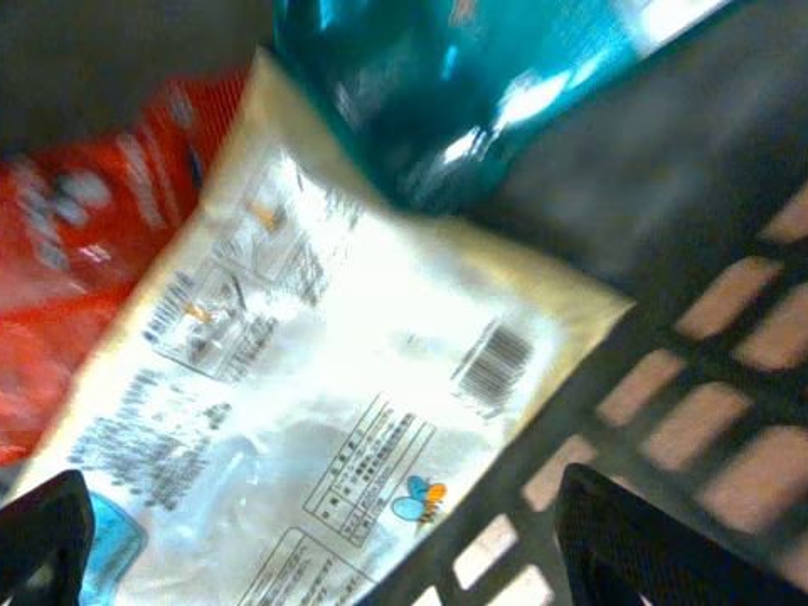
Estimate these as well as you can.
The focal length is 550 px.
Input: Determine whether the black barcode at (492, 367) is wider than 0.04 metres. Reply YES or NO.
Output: NO
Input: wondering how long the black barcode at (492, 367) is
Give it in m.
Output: 0.023
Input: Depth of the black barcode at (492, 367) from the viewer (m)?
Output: 0.154
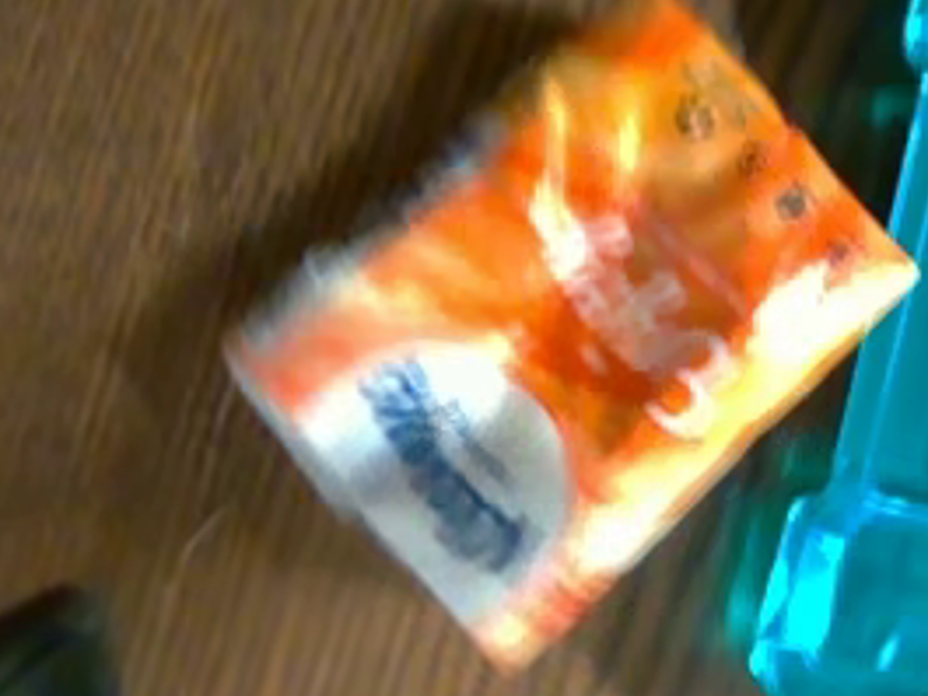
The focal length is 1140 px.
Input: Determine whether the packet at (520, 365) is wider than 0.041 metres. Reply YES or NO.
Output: YES
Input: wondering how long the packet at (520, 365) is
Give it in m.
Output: 0.076
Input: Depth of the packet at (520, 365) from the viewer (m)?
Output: 0.146
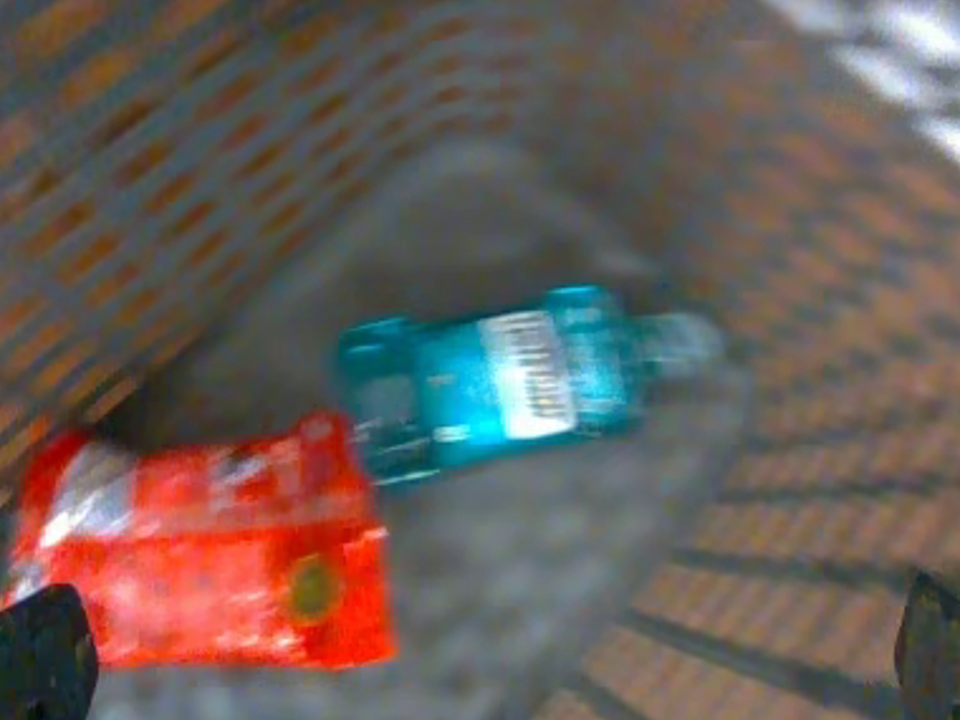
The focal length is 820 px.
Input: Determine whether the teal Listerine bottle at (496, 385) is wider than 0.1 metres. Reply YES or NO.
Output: NO
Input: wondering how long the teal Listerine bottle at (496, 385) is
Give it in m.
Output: 0.188
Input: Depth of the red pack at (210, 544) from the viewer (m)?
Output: 0.343
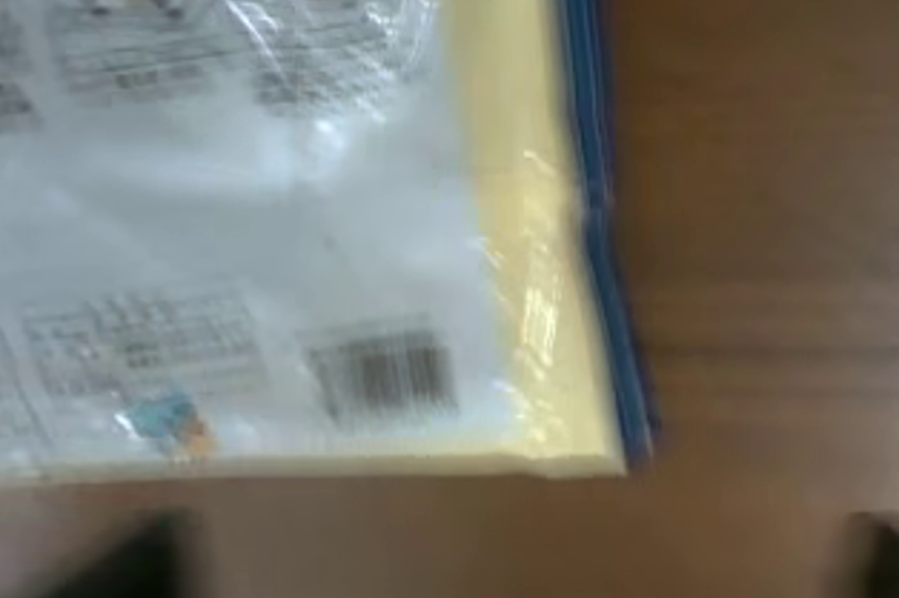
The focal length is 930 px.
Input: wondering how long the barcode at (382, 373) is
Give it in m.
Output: 0.023
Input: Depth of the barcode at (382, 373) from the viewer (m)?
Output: 0.171
